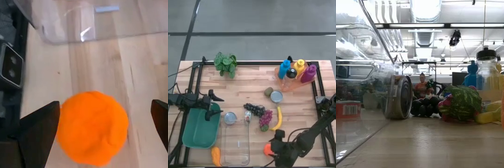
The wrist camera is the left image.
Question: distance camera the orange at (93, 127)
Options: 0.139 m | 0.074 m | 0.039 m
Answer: 0.139 m

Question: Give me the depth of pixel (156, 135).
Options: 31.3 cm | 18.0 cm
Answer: 18.0 cm

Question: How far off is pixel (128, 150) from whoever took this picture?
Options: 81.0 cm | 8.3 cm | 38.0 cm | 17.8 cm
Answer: 17.8 cm

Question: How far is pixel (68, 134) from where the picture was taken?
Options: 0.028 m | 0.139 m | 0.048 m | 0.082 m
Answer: 0.139 m

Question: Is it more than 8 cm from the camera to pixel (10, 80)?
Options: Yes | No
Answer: Yes

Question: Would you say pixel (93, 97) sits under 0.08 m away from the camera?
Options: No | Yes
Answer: No

